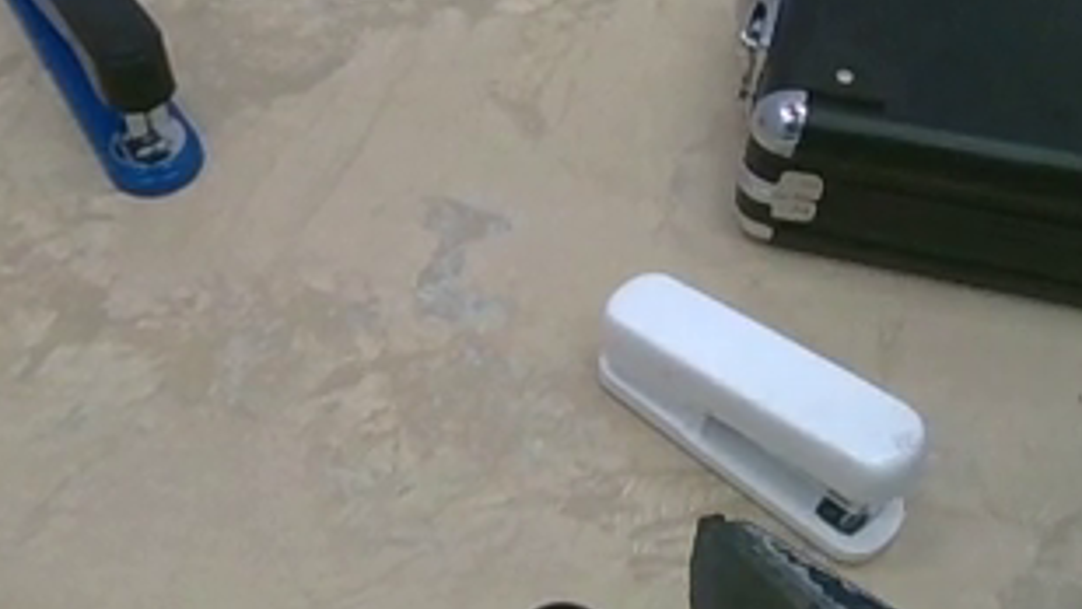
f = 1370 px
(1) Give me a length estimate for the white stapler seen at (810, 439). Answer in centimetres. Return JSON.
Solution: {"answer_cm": 10.0}
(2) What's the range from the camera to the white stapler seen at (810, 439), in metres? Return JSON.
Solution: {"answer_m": 0.379}
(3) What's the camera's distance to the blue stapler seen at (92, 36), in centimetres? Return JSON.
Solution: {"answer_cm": 48.4}
